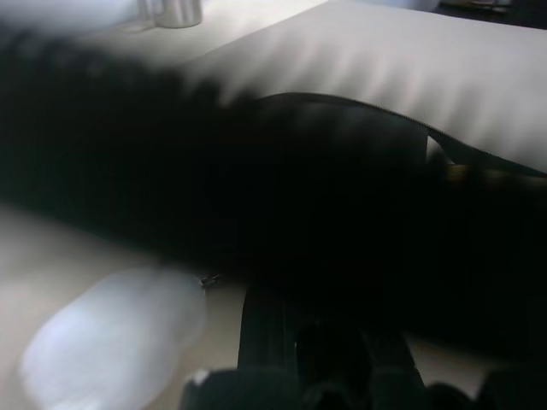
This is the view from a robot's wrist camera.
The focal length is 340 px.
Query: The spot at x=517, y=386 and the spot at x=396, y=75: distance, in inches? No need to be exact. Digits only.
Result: 15
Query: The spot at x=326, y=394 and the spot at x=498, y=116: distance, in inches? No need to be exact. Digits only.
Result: 13
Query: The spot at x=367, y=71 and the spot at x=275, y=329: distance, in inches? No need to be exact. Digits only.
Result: 15
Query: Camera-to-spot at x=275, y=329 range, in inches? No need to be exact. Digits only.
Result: 3
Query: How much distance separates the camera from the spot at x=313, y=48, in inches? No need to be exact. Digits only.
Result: 17
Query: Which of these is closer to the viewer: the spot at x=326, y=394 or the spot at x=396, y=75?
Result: spot at x=326, y=394
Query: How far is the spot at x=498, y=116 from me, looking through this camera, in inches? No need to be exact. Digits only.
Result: 12
